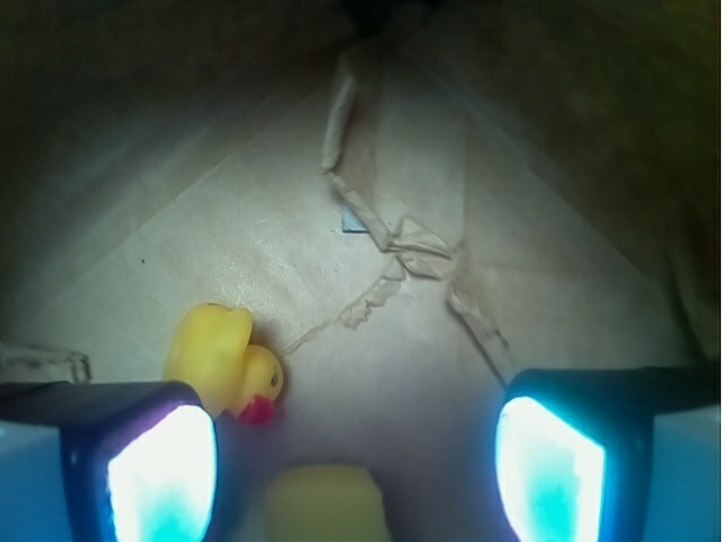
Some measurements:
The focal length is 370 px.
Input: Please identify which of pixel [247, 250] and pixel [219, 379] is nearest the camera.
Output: pixel [219, 379]
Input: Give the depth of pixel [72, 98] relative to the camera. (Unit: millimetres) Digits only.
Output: 103
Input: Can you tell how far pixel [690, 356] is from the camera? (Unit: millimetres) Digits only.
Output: 102
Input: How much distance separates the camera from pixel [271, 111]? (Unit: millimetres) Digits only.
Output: 124
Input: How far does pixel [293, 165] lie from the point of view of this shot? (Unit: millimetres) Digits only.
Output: 122
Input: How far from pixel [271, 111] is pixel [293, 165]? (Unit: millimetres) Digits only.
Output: 21
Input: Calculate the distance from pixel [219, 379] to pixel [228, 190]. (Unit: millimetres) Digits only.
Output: 62
